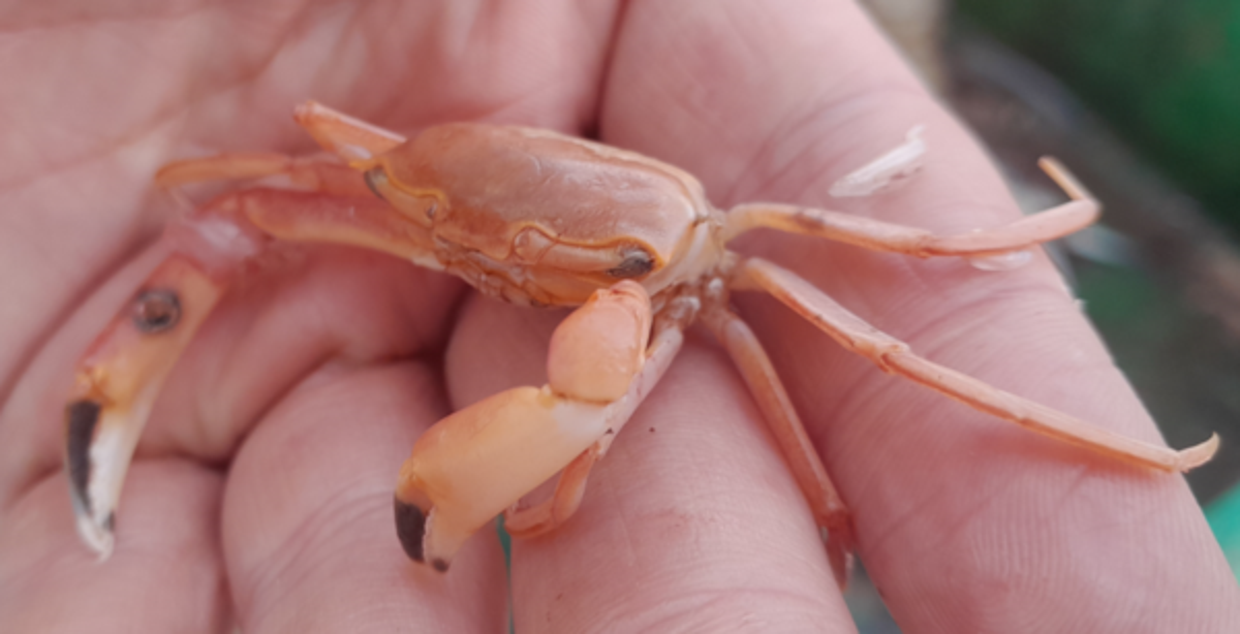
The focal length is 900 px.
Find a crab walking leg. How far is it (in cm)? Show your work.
Position in the image: (953, 378)
Endpoints: (734, 279), (1197, 465)
Size in the image = √((1197 - 734)² + (465 - 279)²) = 499 px
Real size ≈ 3.0 cm
Distance = focal length · real size / size in the image = 900 · 3.0 / 499 = 5.4 cm
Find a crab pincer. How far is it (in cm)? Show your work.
Position in the image: (532, 432)
Endpoints: (406, 548), (649, 323)
Size in the image = √((649 - 406)² + (548 - 323)²) = 331 px
Real size ≈ 1.8 cm
Distance = focal length · real size / size in the image = 900 · 1.8 / 331 = 4.9 cm
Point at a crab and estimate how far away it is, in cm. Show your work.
Position in the image: (536, 261)
Endpoints: (131, 302), (1214, 442)
Size in the image = √((1214 - 131)² + (442 - 302)²) = 1092 px
Real size ≈ 7.3 cm
Distance = focal length · real size / size in the image = 900 · 7.3 / 1092 = 6.0 cm
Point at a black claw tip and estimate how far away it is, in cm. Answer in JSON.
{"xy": [81, 445], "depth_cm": 6.5}
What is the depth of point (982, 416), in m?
0.055
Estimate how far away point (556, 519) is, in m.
0.055
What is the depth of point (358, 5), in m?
0.078
